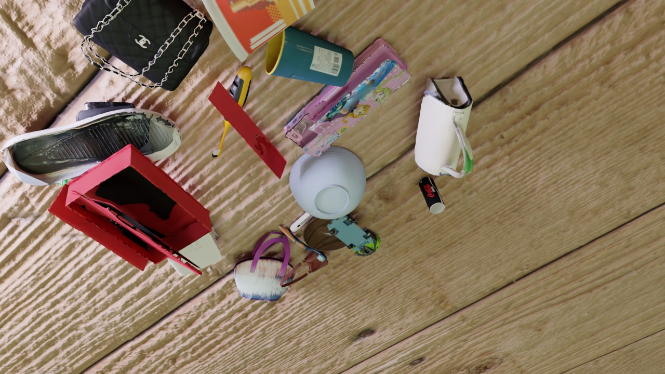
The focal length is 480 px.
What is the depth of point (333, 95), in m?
0.766
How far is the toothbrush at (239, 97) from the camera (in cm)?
79.7
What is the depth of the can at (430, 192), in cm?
96.1
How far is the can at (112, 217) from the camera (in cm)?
88.2
